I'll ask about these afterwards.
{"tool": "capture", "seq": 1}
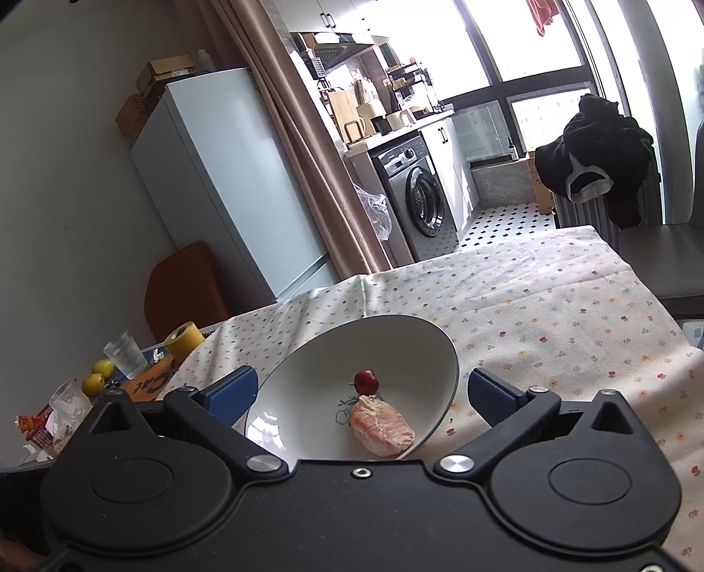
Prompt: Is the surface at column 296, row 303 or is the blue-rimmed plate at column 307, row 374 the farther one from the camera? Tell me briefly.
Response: That would be the surface at column 296, row 303.

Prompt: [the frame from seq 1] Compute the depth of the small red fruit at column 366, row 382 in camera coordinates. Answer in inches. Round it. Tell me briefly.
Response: Roughly 12 inches.

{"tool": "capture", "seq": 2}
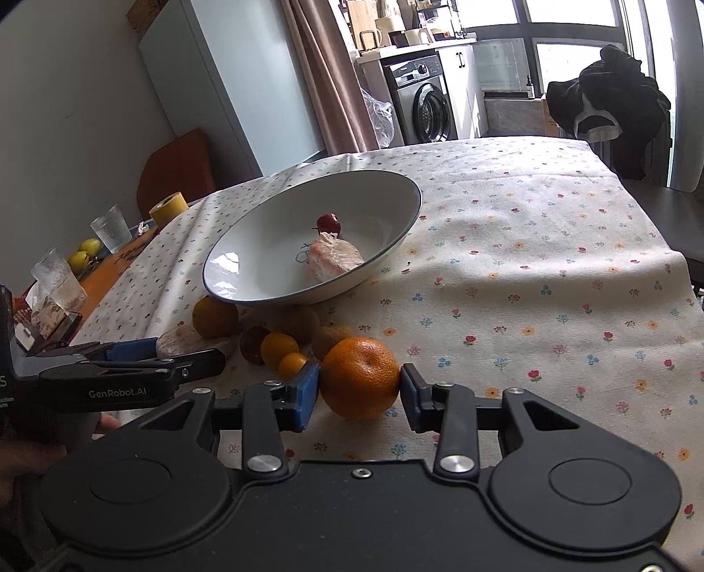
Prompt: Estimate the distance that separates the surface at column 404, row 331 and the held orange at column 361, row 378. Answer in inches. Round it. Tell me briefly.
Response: Close to 3 inches.

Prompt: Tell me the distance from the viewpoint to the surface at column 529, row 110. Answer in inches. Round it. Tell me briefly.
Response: The camera is 79 inches from the surface at column 529, row 110.

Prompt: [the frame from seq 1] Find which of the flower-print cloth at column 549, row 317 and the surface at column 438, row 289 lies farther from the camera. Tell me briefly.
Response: The farther one is the surface at column 438, row 289.

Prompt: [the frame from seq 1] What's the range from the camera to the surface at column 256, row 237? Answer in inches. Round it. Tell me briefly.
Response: It's roughly 42 inches from the lens.

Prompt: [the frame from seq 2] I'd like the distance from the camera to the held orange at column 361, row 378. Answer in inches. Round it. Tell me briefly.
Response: About 5 inches.

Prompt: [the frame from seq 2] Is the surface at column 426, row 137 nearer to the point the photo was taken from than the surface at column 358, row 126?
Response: No

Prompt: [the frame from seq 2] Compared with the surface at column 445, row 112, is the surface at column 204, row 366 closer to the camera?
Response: Yes

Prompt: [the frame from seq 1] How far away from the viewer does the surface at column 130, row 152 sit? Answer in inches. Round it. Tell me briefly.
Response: Estimated at 44 inches.

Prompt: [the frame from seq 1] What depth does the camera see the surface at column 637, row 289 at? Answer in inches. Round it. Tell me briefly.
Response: The camera is 10 inches from the surface at column 637, row 289.

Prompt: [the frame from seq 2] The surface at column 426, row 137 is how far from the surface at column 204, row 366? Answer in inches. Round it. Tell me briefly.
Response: Estimated: 72 inches.

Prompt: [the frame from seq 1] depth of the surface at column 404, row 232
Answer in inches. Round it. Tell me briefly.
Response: About 68 inches.

